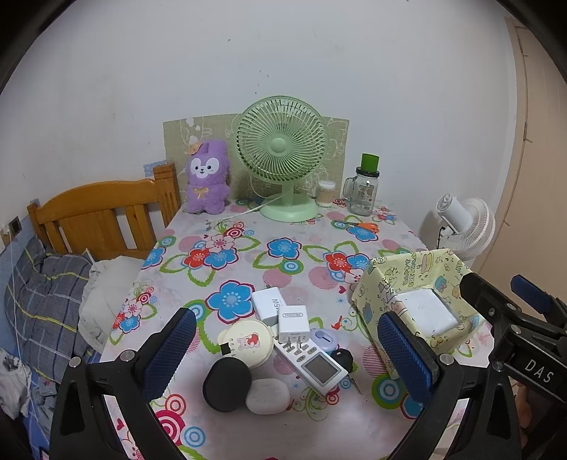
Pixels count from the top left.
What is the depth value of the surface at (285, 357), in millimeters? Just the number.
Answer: 256
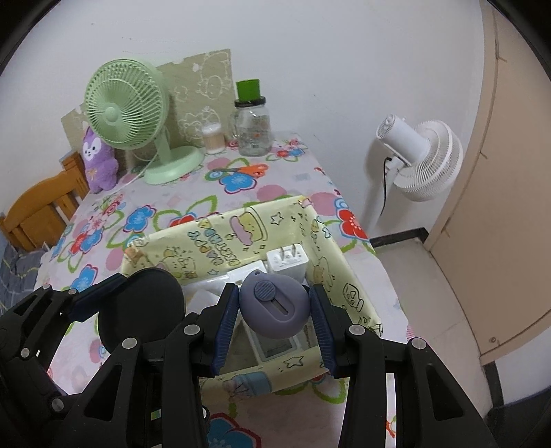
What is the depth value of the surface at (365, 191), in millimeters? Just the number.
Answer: 813
